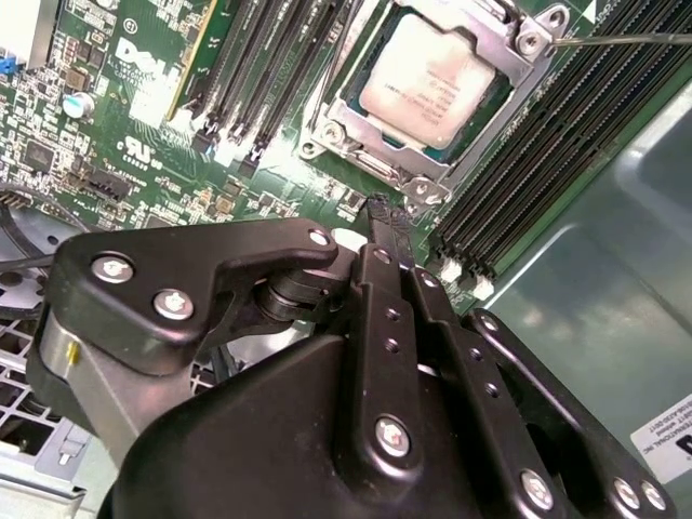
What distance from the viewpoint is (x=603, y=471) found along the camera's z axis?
81 mm

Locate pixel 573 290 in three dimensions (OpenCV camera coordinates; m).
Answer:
(0.097, 0.014, 0.180)

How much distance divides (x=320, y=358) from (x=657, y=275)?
135 mm

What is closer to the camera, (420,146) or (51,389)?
(51,389)

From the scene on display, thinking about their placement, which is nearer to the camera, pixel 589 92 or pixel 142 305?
pixel 142 305

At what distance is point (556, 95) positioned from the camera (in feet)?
0.574

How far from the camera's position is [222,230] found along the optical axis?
9.6 cm

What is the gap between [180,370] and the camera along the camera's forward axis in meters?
0.072

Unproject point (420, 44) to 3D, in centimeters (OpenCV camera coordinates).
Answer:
(2.9, -8.0, 16.1)

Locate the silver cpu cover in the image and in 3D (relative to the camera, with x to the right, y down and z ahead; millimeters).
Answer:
(374,161), at (13, -42, 187)

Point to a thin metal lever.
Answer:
(621,38)

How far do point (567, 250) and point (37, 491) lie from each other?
0.851 feet

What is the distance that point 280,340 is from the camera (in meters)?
0.269

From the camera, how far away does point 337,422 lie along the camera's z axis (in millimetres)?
67

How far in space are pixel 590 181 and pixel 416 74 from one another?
97 mm

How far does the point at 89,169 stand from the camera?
0.633 feet

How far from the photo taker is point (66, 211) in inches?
8.10

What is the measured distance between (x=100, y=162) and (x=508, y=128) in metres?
0.182

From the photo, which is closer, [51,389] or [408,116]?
[51,389]
